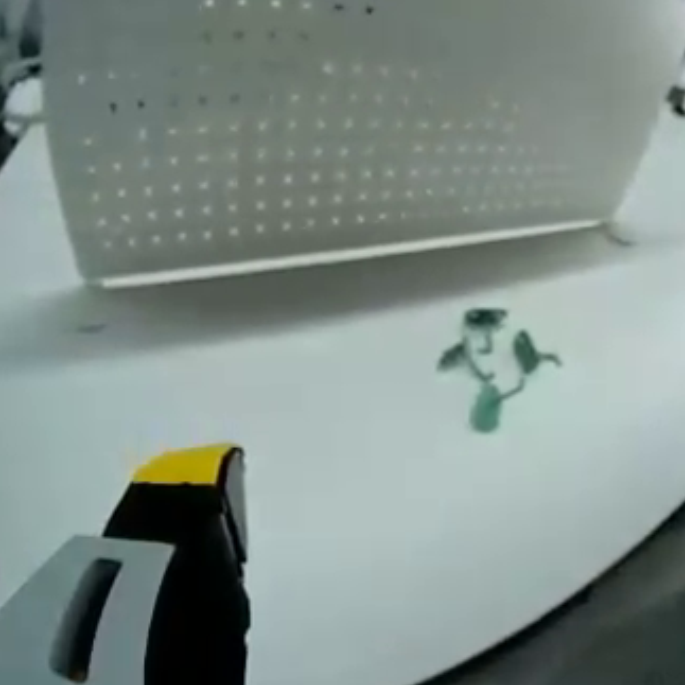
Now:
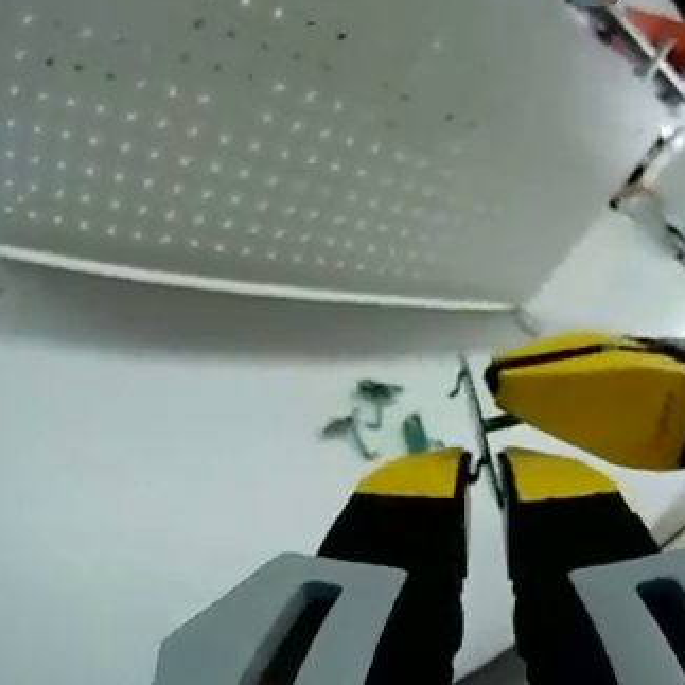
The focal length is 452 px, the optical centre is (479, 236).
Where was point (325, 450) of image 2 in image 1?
[442, 383]
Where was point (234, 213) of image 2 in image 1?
[317, 189]
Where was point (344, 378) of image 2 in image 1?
[449, 313]
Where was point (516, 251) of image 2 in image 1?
[587, 167]
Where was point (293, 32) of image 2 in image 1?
[325, 19]
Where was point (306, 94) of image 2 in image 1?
[353, 68]
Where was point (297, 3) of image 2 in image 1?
out of view
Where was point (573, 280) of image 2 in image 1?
[653, 189]
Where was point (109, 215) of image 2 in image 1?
[203, 221]
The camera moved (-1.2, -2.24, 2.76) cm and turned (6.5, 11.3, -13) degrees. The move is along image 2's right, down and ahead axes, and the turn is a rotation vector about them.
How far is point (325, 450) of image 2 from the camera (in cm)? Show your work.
Same point in image 1: (442, 383)
Lens distortion: too large to triangulate
Depth by eye ~ 31.2 cm
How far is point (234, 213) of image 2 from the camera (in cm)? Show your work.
Same point in image 1: (317, 189)
Lens distortion: too large to triangulate
Depth by eye ~ 34.1 cm
